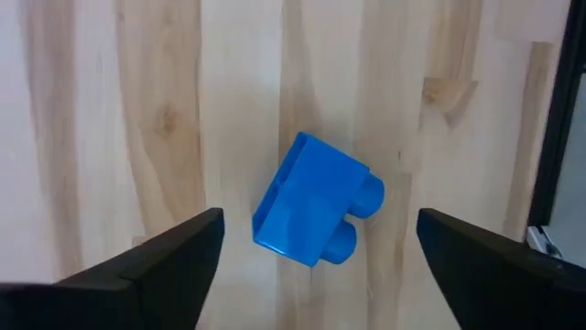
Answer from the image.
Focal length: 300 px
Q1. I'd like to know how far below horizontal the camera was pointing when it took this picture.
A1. 76°

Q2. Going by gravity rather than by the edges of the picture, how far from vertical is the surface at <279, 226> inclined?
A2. 86°

